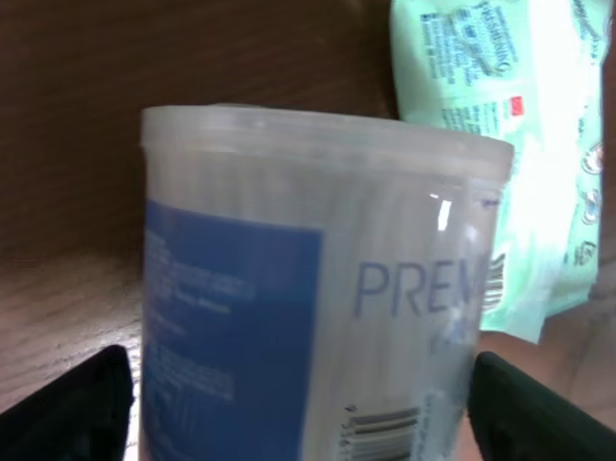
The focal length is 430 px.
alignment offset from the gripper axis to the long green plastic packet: Right 0.053 m, then up 0.064 m
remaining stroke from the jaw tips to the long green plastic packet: 0.054 m
